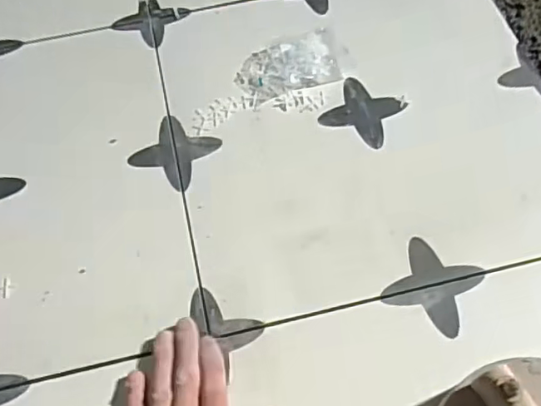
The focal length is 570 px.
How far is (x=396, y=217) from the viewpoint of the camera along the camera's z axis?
0.543m

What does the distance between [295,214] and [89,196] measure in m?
0.203

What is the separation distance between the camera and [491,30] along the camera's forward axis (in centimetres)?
65.5

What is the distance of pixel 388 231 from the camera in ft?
1.763

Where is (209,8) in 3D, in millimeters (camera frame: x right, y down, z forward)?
(-74, -236, 696)

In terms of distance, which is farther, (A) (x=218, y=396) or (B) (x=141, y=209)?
(B) (x=141, y=209)

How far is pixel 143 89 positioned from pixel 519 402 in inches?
18.60

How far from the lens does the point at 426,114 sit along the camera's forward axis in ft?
1.952

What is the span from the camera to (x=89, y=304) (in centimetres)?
51.0

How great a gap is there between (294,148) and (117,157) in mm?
181

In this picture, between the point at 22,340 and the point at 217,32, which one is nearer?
the point at 22,340

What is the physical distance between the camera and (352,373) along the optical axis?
46.3 centimetres

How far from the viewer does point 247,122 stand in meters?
0.604

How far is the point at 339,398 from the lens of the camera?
0.456m

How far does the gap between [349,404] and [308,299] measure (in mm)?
96

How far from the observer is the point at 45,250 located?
0.537m

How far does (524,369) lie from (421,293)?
104mm

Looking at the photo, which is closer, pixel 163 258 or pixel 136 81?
pixel 163 258

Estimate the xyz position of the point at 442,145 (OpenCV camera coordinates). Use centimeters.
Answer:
(17.2, -5.8, 57.4)

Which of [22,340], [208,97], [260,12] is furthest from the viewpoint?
[260,12]

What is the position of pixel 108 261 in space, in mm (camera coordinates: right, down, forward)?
(-150, 54, 530)

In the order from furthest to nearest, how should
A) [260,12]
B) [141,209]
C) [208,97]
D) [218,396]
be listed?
[260,12], [208,97], [141,209], [218,396]

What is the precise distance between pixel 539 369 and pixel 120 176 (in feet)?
1.346
